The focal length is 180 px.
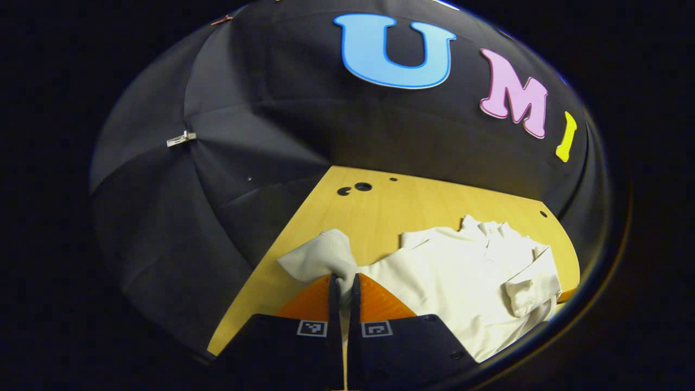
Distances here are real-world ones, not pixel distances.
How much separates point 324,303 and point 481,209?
1.890 ft

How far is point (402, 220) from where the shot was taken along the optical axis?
0.406 m

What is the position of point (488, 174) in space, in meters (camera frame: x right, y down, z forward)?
(0.538, -0.105, 0.495)

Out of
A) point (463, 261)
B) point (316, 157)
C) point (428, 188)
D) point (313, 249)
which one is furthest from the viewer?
point (316, 157)

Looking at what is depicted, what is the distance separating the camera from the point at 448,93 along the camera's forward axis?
32.7 cm

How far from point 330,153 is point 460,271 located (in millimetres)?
565

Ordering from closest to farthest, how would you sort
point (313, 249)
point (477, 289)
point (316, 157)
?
point (313, 249) < point (477, 289) < point (316, 157)

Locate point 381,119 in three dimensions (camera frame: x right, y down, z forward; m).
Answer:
(0.101, -0.264, 0.455)

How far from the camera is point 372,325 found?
0.206ft

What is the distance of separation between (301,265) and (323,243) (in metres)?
0.036

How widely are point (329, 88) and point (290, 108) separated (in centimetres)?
14.7

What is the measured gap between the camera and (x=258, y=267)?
0.266 meters

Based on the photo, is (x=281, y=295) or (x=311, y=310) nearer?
(x=311, y=310)

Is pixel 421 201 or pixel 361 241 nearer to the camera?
pixel 361 241

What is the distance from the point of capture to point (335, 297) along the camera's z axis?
97mm

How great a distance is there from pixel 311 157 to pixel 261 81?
37.4 centimetres

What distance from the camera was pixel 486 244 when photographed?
0.305m

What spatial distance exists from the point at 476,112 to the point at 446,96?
0.112 metres

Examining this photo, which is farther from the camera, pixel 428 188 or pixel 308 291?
pixel 428 188

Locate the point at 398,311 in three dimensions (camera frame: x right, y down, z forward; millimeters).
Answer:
(30, 73, 77)

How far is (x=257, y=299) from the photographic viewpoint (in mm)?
207

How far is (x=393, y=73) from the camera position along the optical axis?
0.321 m

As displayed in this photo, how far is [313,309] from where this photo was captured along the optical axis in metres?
0.081
